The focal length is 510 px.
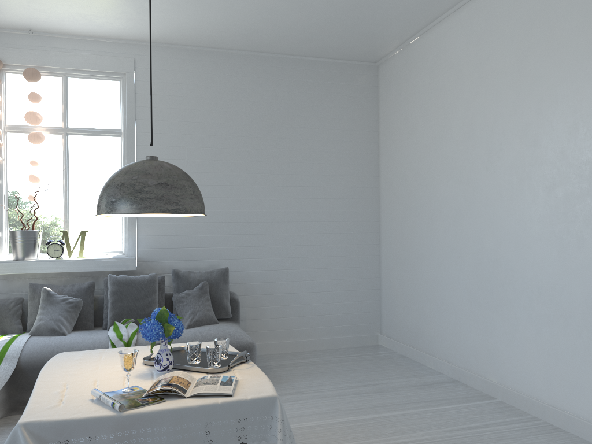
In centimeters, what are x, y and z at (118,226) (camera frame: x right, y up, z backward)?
(-203, 5, -587)

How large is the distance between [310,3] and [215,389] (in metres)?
3.88

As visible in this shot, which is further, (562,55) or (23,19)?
(23,19)

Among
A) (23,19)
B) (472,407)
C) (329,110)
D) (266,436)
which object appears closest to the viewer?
(266,436)

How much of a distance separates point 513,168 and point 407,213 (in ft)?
5.99

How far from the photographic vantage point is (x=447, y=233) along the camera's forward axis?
5236 millimetres

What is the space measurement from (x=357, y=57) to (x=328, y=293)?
9.90 feet

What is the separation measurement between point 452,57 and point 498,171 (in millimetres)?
1389

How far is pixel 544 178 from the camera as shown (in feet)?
13.0

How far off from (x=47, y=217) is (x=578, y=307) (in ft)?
17.1

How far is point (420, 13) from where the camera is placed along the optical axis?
5.17 metres

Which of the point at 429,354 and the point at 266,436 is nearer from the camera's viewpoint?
the point at 266,436

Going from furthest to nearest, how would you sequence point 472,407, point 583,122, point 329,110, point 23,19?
point 329,110, point 23,19, point 472,407, point 583,122

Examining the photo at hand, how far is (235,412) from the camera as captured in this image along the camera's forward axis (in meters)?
2.34

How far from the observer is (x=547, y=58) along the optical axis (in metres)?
3.93

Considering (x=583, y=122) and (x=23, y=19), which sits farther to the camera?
(x=23, y=19)

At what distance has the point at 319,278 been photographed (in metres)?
6.50

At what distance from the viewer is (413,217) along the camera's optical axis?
19.3 feet

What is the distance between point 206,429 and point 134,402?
0.35 m

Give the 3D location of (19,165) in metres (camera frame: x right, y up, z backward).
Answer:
(-3.01, 0.71, -5.57)

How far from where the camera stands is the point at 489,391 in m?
4.59

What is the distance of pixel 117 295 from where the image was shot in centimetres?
519

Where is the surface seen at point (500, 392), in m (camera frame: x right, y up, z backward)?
(1.78, -1.40, -4.46)
